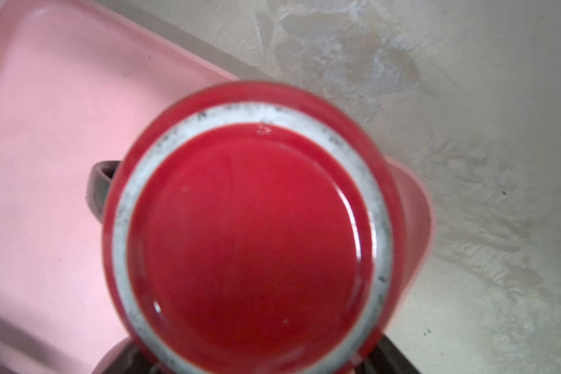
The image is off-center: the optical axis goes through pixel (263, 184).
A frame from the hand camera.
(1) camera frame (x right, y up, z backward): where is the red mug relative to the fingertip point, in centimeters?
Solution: (-0.3, 4.6, 3.0)
